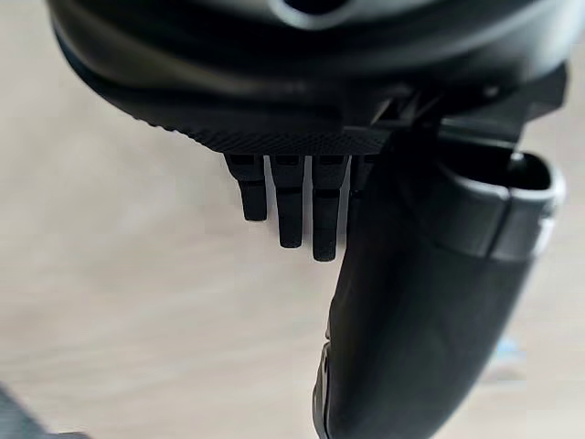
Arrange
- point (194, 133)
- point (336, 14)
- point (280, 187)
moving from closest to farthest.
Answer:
point (336, 14) → point (194, 133) → point (280, 187)

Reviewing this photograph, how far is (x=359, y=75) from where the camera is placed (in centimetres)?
4.4

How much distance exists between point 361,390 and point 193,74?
0.230 feet

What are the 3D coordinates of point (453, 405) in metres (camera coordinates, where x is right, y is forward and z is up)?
(0.032, 0.058, -0.037)

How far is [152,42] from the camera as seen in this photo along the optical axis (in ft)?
0.139

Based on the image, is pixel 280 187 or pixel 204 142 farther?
pixel 280 187

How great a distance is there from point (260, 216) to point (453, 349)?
12.6cm

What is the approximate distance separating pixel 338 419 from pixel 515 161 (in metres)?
0.071

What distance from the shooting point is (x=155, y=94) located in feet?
0.163

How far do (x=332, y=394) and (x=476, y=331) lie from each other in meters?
0.040

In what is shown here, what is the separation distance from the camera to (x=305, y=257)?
0.176 metres

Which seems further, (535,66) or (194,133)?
(194,133)

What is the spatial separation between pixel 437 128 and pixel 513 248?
2.2 centimetres

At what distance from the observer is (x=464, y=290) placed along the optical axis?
0.044m

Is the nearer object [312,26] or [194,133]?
[312,26]

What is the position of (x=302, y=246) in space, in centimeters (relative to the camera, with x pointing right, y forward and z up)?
(-0.1, 17.1, -0.9)

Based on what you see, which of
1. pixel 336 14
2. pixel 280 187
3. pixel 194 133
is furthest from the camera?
pixel 280 187

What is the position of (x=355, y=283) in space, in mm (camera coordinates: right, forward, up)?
(11, 56, -10)

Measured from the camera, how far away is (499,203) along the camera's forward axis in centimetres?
3.8

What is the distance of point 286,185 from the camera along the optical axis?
0.458 feet

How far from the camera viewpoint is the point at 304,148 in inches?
2.91

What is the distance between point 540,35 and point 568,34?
1.7 cm

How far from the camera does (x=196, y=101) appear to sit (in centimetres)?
5.0
